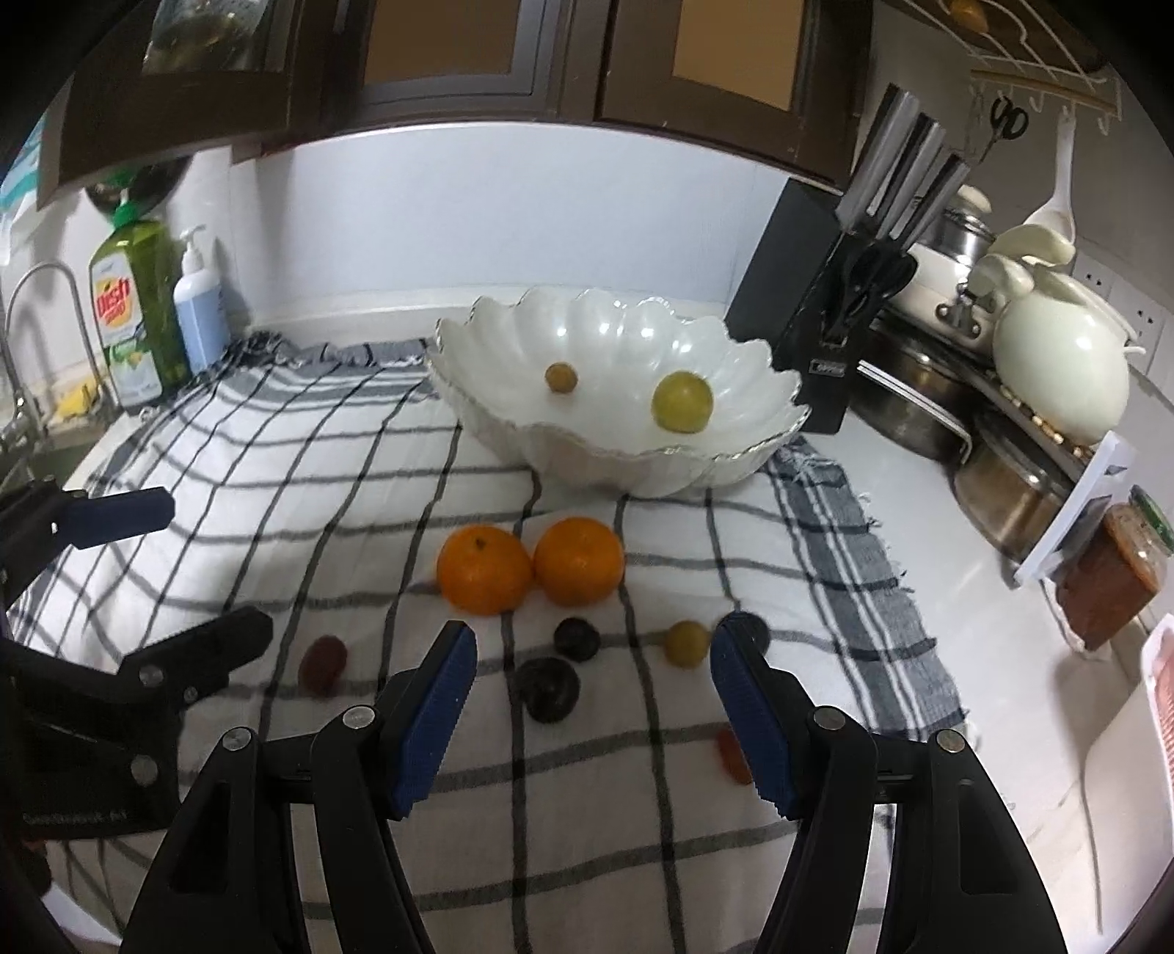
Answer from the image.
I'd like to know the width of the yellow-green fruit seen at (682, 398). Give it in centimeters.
That'd be about 4.7cm.
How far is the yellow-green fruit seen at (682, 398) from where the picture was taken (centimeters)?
Looks like 33.3cm.
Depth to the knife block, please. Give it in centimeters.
The depth is 34.8cm.
